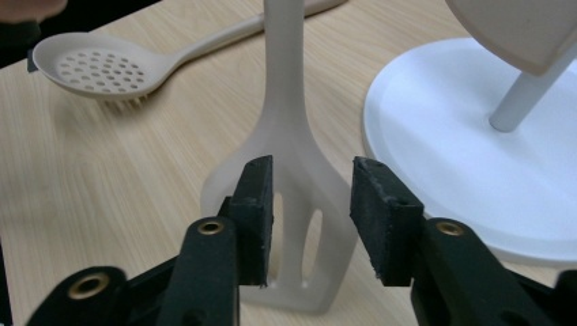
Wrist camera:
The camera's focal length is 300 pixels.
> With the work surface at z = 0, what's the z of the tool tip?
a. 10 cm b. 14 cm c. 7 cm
a.
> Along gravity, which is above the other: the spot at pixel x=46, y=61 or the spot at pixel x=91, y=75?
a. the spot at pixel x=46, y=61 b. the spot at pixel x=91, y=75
a.
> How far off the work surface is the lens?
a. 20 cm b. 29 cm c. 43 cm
a.
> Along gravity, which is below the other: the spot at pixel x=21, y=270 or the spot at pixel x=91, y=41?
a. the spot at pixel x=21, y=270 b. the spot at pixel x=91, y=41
a.
